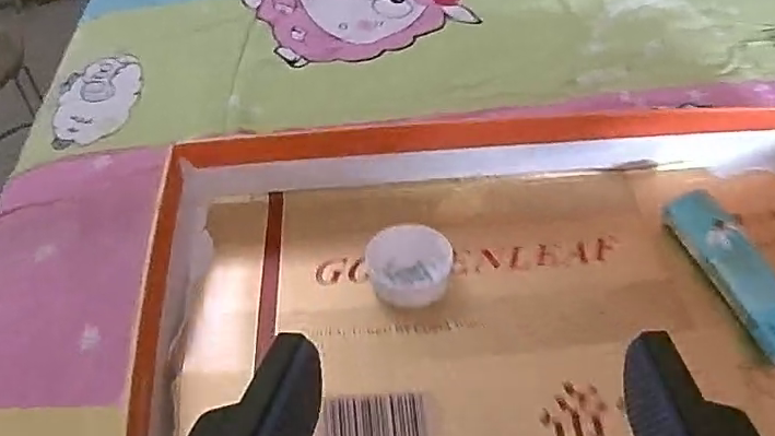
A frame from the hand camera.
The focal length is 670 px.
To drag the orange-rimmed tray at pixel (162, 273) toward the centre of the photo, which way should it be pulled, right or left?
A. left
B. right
B

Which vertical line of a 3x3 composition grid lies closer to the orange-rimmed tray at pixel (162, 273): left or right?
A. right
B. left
B

